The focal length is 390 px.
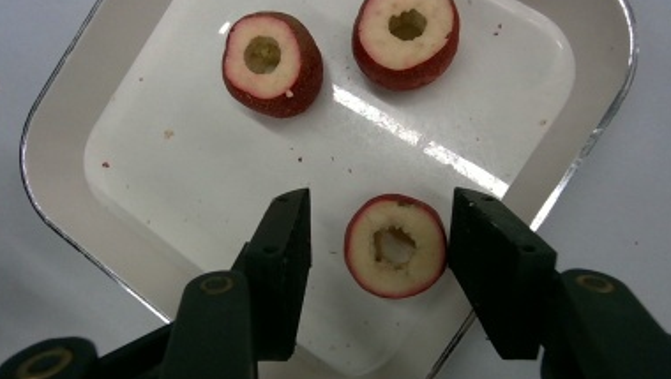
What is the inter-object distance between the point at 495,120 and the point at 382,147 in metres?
0.04

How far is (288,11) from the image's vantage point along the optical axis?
0.434 ft

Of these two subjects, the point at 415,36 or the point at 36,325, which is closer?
the point at 415,36

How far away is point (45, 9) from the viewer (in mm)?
155

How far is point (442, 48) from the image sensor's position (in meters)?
0.10

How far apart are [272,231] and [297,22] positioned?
67 mm

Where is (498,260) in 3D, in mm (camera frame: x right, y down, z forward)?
(31, 13, 71)

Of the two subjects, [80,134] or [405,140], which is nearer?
[405,140]

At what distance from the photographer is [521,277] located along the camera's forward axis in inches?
2.55

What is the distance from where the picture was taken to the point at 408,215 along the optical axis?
0.10 m

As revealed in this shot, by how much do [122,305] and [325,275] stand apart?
7.7 cm

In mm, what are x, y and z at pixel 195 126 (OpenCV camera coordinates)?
(-49, -22, 136)

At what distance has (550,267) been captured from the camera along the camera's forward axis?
6.4cm

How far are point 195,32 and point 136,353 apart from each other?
11.4cm

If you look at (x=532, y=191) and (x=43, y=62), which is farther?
(x=43, y=62)

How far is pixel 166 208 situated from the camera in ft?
0.45

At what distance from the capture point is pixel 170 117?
0.14m

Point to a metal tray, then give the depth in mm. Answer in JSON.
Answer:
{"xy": [195, 173], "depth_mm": 135}
